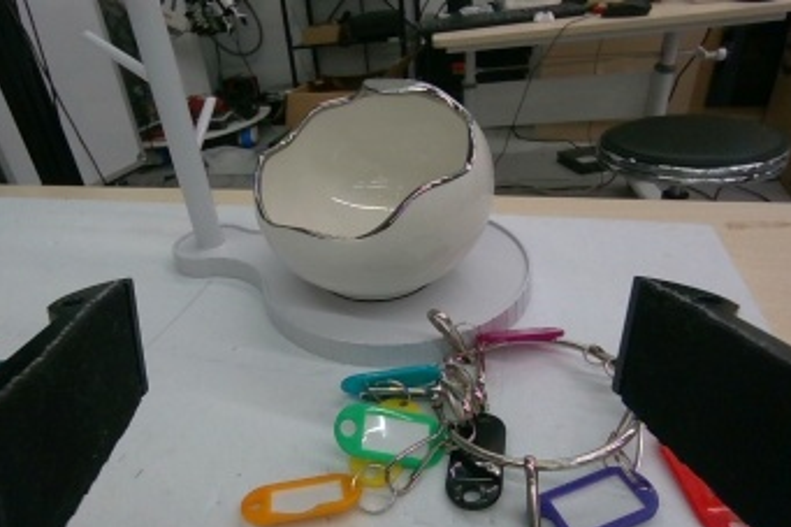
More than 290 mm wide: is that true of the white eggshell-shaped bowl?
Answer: no
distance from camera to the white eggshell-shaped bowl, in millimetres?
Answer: 332
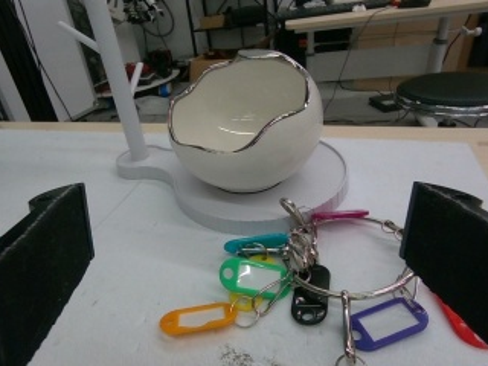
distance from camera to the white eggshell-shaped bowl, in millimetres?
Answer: 336
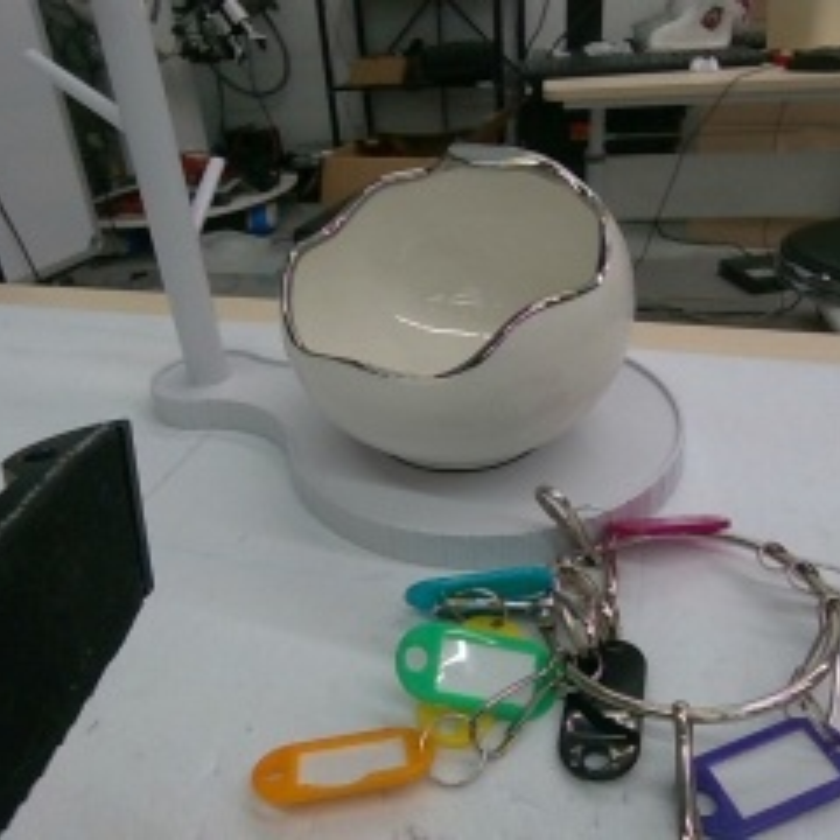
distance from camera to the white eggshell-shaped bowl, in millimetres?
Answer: 337
